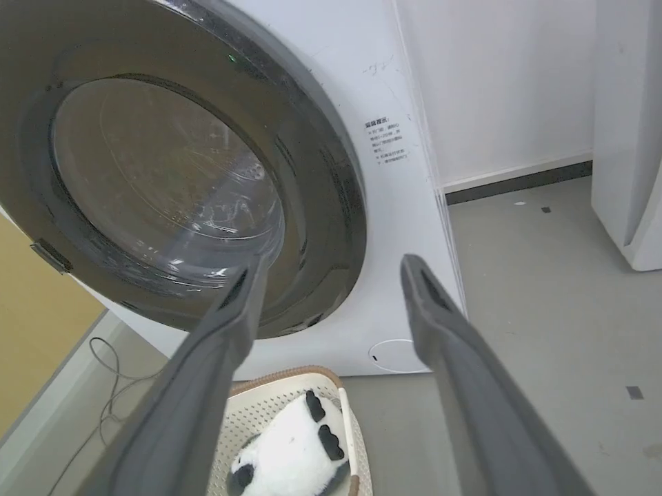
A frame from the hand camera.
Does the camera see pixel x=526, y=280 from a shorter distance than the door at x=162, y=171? no
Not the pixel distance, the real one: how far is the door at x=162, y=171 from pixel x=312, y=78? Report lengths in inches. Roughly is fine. 11 inches
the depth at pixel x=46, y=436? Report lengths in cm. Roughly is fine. 93 centimeters
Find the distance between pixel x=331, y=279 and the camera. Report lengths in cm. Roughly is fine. 42 centimeters
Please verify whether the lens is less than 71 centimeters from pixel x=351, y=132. yes
